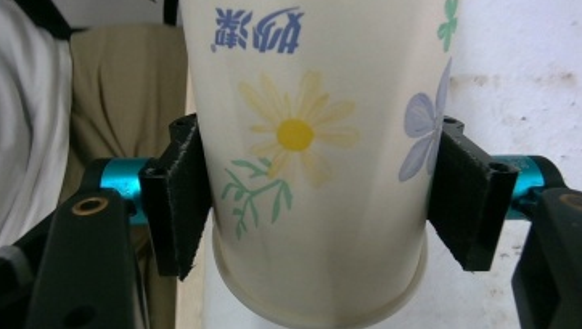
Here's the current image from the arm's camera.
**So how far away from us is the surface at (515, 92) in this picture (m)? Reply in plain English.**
The range from the camera to the surface at (515, 92) is 0.203 meters.

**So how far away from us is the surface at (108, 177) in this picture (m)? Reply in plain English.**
The range from the camera to the surface at (108, 177) is 0.079 meters.

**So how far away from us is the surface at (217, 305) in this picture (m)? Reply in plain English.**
The range from the camera to the surface at (217, 305) is 0.174 meters.

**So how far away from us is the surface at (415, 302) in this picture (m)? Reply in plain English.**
The range from the camera to the surface at (415, 302) is 0.175 meters.

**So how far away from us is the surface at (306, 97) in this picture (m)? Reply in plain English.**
The range from the camera to the surface at (306, 97) is 0.068 meters.

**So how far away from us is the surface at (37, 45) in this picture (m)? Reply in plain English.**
The range from the camera to the surface at (37, 45) is 0.291 meters.

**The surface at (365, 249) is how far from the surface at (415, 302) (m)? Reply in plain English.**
The surface at (415, 302) and the surface at (365, 249) sit about 0.111 meters from each other.

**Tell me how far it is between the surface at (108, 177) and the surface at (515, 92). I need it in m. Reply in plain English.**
The real-world distance between the surface at (108, 177) and the surface at (515, 92) is approximately 0.217 meters.

